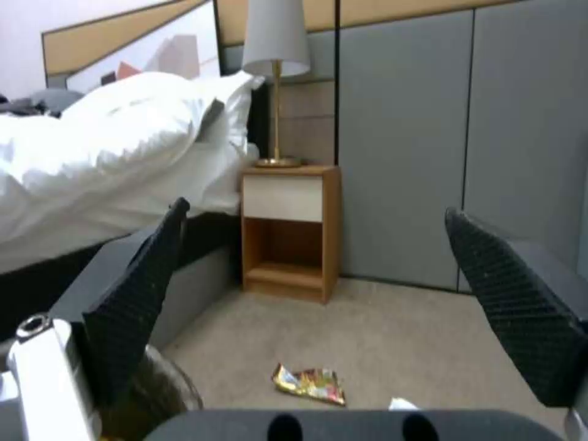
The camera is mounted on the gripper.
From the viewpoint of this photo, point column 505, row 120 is 1.20 meters away.
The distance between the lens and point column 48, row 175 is 0.61 meters.
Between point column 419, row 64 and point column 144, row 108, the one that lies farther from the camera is point column 419, row 64.
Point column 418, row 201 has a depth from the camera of 1.36 meters.
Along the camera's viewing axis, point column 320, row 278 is 1.32 meters out.
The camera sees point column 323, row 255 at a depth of 1.23 meters.
